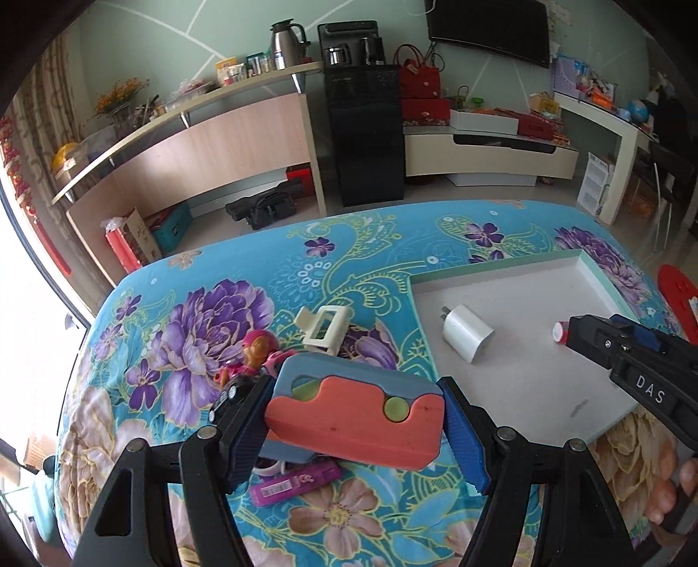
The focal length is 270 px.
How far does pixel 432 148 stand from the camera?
112.4cm

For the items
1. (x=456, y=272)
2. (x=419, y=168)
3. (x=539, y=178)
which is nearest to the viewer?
(x=456, y=272)

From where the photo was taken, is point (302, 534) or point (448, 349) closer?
point (302, 534)

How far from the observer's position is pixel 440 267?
33.1 cm

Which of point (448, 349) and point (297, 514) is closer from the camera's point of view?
point (297, 514)

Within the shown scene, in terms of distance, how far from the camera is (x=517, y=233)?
1.179 feet

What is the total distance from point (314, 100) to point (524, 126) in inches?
48.44

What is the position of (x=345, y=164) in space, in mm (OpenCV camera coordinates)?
(-41, -675, 1133)

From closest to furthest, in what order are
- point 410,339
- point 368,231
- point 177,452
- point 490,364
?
point 177,452 < point 490,364 < point 410,339 < point 368,231

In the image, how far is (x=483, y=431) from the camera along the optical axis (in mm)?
73

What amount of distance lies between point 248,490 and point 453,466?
0.566ft

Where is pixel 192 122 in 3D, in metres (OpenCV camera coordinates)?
(-0.919, -1.053, 1.040)

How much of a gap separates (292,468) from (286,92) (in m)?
1.623

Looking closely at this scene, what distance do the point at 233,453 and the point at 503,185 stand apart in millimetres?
1802

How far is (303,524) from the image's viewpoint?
0.162 metres

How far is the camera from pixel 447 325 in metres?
0.239

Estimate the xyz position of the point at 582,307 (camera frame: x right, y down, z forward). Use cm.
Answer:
(30.0, 0.0, 25.8)

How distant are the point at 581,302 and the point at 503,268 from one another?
0.128m

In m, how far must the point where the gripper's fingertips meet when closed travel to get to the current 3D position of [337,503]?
0.132

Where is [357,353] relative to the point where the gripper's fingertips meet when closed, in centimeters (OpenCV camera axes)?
(0.4, 1.2, 14.0)

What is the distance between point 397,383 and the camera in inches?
4.07

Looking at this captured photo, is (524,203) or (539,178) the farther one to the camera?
(539,178)

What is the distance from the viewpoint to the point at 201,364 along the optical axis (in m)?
0.272

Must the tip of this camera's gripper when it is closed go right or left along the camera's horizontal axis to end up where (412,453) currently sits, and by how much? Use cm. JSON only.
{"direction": "right", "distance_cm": 2.1}

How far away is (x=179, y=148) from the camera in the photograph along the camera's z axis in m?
1.002

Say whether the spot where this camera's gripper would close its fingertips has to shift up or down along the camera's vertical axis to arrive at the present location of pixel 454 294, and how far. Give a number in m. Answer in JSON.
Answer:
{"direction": "up", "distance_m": 0.050}

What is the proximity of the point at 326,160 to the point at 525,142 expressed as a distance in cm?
118.4
